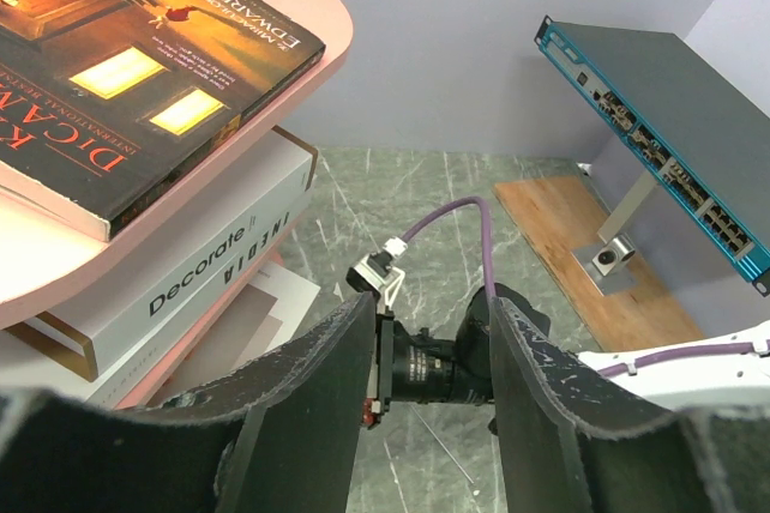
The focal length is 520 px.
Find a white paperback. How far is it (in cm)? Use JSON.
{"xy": [88, 331], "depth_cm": 26.1}
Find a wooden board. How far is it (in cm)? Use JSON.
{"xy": [635, 319], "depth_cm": 84.4}
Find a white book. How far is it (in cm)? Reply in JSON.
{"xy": [257, 323], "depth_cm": 48.2}
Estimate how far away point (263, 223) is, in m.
0.39
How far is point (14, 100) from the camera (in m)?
0.21
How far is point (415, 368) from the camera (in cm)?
43.5
